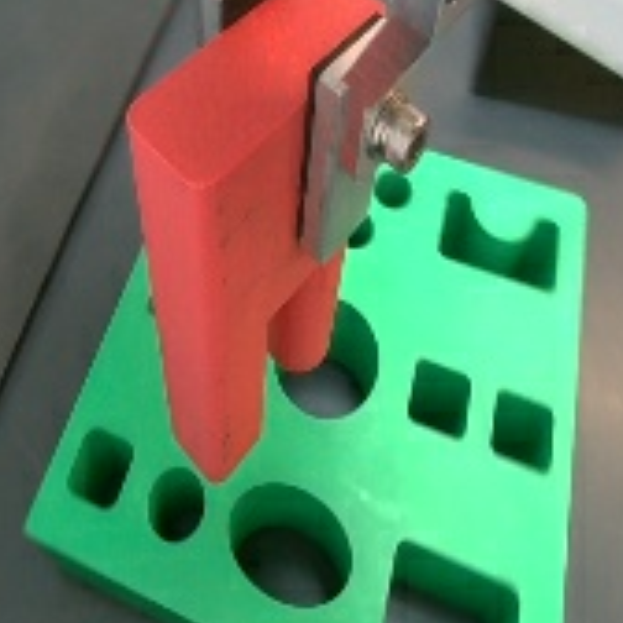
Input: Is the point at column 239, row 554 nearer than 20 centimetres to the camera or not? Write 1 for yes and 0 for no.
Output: 0
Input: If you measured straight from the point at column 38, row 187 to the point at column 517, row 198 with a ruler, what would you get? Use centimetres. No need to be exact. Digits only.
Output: 29
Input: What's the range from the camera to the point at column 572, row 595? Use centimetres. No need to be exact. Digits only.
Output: 30
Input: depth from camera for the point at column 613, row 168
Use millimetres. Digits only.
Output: 420
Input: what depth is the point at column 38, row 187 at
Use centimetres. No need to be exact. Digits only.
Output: 36
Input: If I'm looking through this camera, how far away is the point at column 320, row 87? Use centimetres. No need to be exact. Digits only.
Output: 11
